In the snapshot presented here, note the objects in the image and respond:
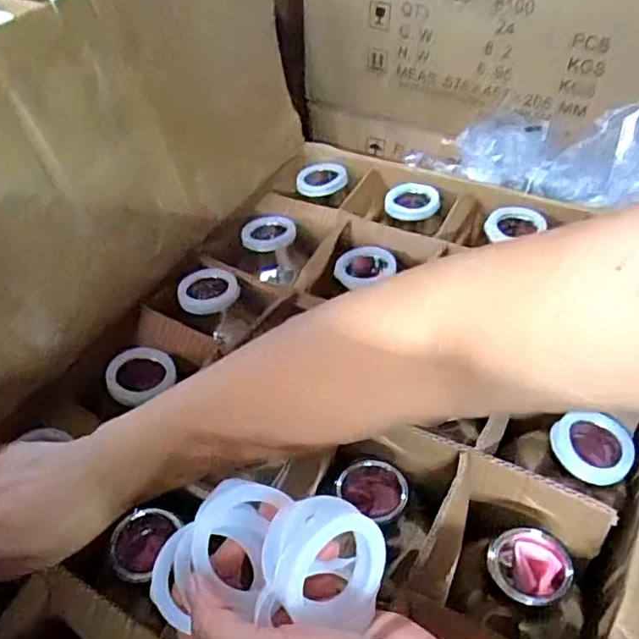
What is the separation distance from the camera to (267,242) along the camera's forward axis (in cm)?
67.2

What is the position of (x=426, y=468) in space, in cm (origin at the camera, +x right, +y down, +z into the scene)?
(8.2, 11.6, 48.1)

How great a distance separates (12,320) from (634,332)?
42.8cm

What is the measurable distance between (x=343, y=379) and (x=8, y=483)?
20.1 centimetres

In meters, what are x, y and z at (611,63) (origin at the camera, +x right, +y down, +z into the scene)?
(0.292, -0.253, 0.667)

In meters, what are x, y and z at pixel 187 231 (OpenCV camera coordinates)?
(-0.132, -0.086, 0.648)

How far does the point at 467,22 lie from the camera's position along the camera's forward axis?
71.1 cm

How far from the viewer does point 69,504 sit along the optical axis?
0.347 metres

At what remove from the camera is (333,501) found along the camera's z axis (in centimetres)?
29.4

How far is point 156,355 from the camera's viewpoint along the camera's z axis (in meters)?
0.542

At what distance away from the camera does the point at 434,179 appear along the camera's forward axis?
719 mm

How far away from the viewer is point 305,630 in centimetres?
25.2

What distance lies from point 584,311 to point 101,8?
1.498ft

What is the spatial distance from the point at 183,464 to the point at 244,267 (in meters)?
0.348

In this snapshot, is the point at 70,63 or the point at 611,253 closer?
the point at 611,253

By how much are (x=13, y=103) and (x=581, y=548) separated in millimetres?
533

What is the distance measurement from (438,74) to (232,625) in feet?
2.209

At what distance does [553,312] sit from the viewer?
275 mm

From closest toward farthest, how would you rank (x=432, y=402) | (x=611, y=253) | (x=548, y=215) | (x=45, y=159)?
(x=611, y=253) < (x=432, y=402) < (x=45, y=159) < (x=548, y=215)

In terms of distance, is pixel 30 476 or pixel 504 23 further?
pixel 504 23

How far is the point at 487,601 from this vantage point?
1.309ft

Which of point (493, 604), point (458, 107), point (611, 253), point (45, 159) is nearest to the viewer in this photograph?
point (611, 253)
